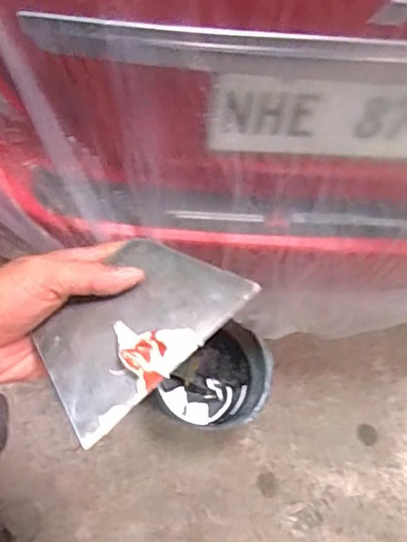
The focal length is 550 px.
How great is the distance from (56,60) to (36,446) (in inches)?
39.89

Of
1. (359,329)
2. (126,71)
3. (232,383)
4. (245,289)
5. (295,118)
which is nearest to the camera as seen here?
(245,289)

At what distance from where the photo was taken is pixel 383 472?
1448 millimetres

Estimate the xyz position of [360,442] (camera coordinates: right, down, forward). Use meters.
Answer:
(0.395, 0.435, 1.466)

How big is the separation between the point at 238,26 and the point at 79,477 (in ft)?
3.702

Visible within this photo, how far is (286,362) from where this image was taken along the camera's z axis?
4.946ft

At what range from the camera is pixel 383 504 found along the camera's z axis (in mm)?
1419

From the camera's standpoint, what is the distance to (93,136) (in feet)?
2.437

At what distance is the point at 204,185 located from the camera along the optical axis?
0.847 metres

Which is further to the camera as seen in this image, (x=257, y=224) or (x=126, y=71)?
(x=257, y=224)

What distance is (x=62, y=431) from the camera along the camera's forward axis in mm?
1374

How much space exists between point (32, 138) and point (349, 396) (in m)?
1.098

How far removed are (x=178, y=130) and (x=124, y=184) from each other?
16.6cm

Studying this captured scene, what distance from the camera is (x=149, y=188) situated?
842 mm

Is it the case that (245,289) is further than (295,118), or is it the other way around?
(295,118)

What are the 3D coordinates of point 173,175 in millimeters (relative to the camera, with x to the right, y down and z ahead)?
(-46, -142, 822)

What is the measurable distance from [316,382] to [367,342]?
0.593 ft

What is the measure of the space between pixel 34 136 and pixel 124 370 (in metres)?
0.519

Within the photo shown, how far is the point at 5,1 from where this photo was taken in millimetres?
594

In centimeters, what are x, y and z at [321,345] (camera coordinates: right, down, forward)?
(31.4, 20.0, 153.0)

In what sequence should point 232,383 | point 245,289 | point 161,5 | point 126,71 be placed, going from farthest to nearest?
point 232,383, point 126,71, point 161,5, point 245,289

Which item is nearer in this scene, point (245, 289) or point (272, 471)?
point (245, 289)

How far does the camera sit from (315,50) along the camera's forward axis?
2.117 feet
